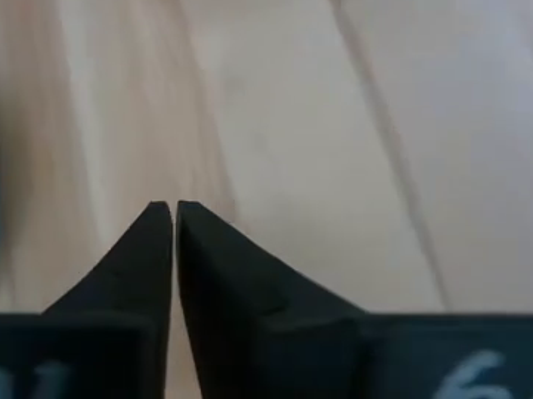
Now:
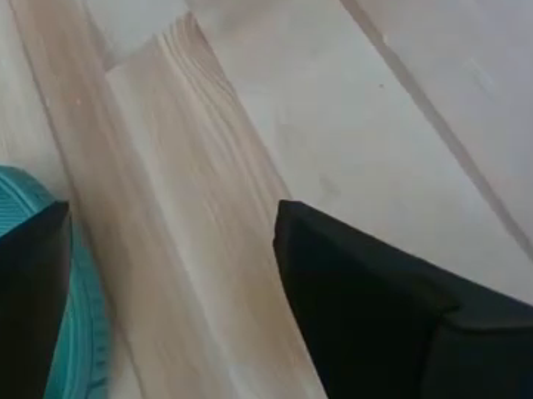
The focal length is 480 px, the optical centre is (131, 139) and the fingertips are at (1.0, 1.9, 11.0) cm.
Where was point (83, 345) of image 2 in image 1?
out of view
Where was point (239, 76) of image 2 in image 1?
[197, 14]
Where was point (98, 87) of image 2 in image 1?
out of view
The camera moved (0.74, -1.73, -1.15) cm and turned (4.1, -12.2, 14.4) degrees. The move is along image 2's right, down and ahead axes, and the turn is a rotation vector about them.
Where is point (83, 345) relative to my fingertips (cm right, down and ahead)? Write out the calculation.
Match in image 1: out of view, so can't triangulate
Depth by eye ≈ 15.8 cm
Right of the camera = (x - centre x) · depth / focal length = (83 - 131) · 15.8 / 480 = -1.6 cm
Down from the camera = (y - centre y) · depth / focal length = (345 - 139) · 15.8 / 480 = 6.8 cm
Offset = (right, down, depth) - fingertips = (-1.6, 6.8, 15.8) - (1.0, 1.9, 11.0) = (-2.6, 4.9, 4.8) cm
Between the fingers? no
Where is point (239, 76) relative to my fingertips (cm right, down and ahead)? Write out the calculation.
Match in image 1: (197, 14)
Lens distortion: small
Without the rotation = (197, 14) rotated by (-4.1, 12.2, -14.4) degrees = (272, 19)
Parallax in y = 19 - 76 = -57 px
Pixels from centre = 19 - 139 = -120 px
Depth = (focal length · move down - pixels from centre · move ahead) / parallax = (480 · (-1.73) - (-120) · (-1.15)) / (-57) = (-830.4 - 138) / (-57) = -968.4 / (-57) = 17.0 cm
Right of the camera = (x - centre x) · depth / focal length = (239 - 131) · 17.0 / 480 = 3.8 cm
Down from the camera = (y - centre y) · depth / focal length = (76 - 139) · 17.0 / 480 = -2.2 cm
Offset = (right, down, depth) - fingertips = (3.8, -2.2, 17.0) - (1.0, 1.9, 11.0) = (2.8, -4.1, 6.0) cm
Between the fingers? no
